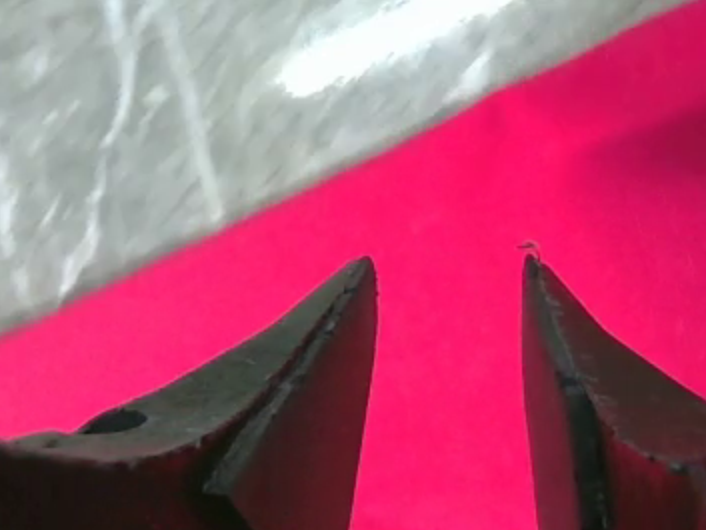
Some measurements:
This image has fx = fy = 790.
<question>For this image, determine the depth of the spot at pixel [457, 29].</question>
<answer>Approx. 0.185 m.</answer>
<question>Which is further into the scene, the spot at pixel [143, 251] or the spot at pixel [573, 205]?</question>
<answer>The spot at pixel [143, 251].</answer>
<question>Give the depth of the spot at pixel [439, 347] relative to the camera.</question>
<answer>Approx. 0.228 m.</answer>
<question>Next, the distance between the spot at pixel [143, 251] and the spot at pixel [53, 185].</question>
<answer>Approx. 0.042 m.</answer>
